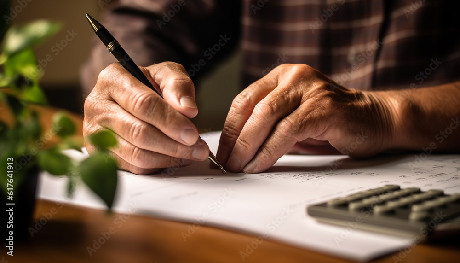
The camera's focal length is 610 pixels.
How long is the black ballpoint pen at (129,63) in actual size? Use centimeters. Roughly is fine. Return JSON. Answer: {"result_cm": 14}
What's the z-distance of the black ballpoint pen at (129,63) from the camera? Use centimeters. Roughly is fine. Return JSON. Answer: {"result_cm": 39}
